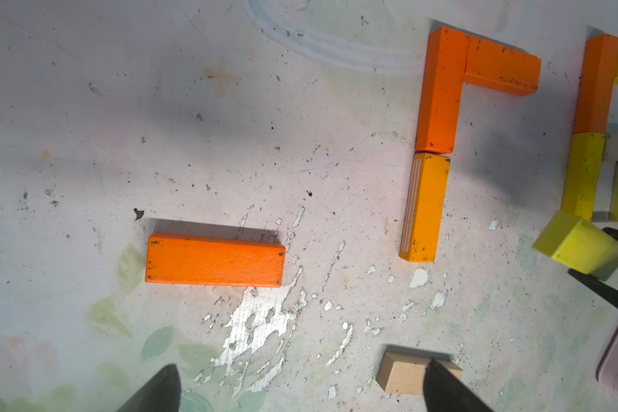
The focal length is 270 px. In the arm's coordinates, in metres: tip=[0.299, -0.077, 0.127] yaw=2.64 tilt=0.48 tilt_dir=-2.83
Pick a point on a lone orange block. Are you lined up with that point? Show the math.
Lone orange block: pixel (214, 259)
Spot straight below the gripper: (253, 273)
Offset right in the image ≈ -0.025 m
Offset up in the image ≈ 0.011 m
Image right, in the arm's axes = (cos(yaw), sin(yaw)) = (cos(2.64), sin(2.64)) = (-0.877, 0.481)
Image up, in the arm's axes = (-sin(yaw), cos(yaw)) = (-0.481, -0.877)
Move = offset right × image right + offset up × image up = -0.025 × (-0.877, 0.481) + 0.011 × (-0.481, -0.877) = (0.017, -0.022) m
Target = tip + move = (0.299, -0.077) + (0.017, -0.022) = (0.316, -0.099) m
Distance to move = √(0.017² + (-0.022)²) = 0.028 m
Lined up (within 0.02 m)? 0.028 ≥ 0.02, so no
